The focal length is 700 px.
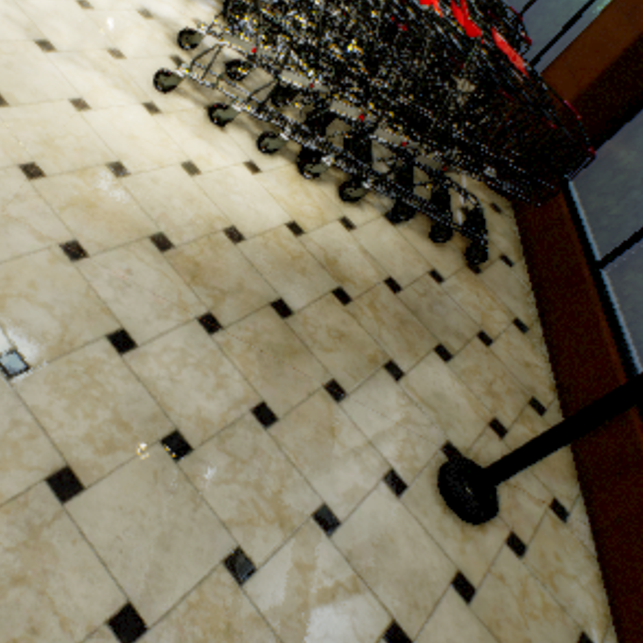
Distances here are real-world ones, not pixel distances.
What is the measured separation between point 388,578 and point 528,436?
1.40 m

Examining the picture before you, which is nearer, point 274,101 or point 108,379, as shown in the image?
point 108,379

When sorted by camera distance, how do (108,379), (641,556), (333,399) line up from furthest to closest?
(641,556), (333,399), (108,379)

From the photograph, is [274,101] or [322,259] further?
[274,101]

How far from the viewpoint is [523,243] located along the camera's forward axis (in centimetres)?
519

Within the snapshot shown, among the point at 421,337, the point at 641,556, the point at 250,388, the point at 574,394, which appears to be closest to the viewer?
the point at 250,388

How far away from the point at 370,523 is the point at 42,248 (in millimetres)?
1633

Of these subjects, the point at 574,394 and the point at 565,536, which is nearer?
the point at 565,536

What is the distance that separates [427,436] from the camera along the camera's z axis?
129 inches

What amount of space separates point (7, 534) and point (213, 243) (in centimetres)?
167

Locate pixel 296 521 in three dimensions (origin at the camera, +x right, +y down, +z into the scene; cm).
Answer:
(-11, 70, 254)

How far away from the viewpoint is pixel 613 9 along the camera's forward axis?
16.9 ft

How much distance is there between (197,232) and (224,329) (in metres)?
0.54

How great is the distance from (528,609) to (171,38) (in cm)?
354

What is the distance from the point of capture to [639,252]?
14.8 feet

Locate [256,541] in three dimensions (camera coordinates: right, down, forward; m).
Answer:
(-0.24, 0.73, 2.39)

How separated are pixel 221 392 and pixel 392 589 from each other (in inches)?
36.4

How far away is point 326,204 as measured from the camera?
4001mm

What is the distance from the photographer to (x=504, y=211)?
542 cm

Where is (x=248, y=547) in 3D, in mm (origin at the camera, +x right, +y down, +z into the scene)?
(-262, 745, 2350)

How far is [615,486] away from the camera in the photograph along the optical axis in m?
3.58

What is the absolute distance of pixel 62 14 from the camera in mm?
3599

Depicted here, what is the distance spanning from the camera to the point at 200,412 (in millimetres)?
2559
